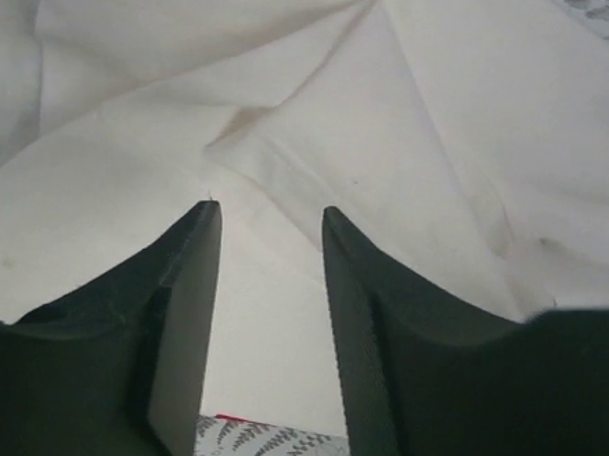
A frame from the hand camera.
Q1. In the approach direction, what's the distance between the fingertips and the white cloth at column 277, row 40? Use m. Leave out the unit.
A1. 0.079

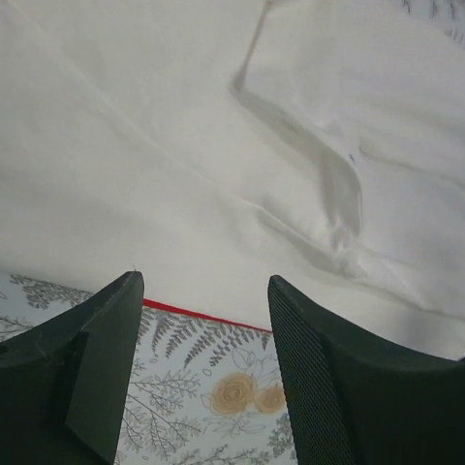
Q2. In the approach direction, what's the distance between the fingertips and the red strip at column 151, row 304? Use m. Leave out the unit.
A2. 0.045

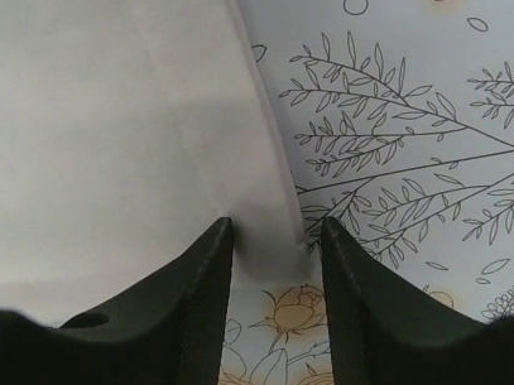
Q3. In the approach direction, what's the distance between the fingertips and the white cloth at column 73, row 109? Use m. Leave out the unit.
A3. 0.023

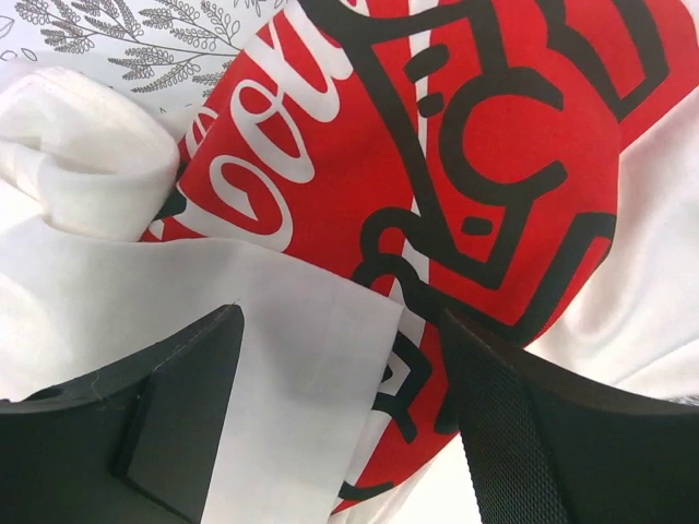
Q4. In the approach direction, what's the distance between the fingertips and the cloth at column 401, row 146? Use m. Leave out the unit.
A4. 0.035

